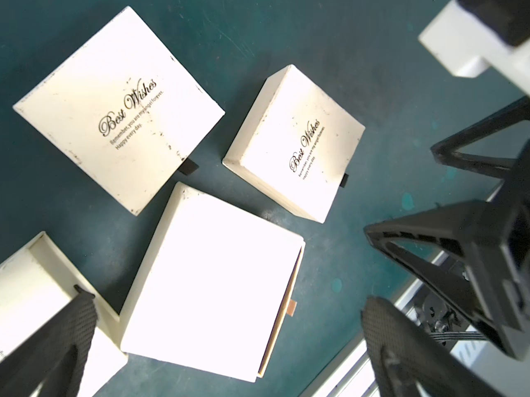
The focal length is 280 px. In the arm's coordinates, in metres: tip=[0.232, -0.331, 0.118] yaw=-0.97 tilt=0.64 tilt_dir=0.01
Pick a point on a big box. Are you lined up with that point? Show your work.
Big box: at (215, 282)
Going straight down, the gripper lands at: (187, 258)
Offset right in the picture: about 0.016 m
Offset up in the picture: about -0.015 m
Picture right, in the arm's axes = (cos(yaw), sin(yaw)) = (cos(-0.97), sin(-0.97)) = (0.565, -0.825)
Picture up, in the arm's axes = (-sin(yaw), cos(yaw)) = (0.825, 0.565)
Move = offset right * picture right + offset up * picture up = 0.016 * (0.565, -0.825) + (-0.015) * (0.825, 0.565) = (-0.003, -0.022) m
Goal = tip + move = (0.232, -0.331) + (-0.003, -0.022) = (0.229, -0.353) m
Distance to move = sqrt((-0.003)^2 + (-0.022)^2) = 0.022 m
Lined up (within 0.02 m)? 0.022 >= 0.02, so no
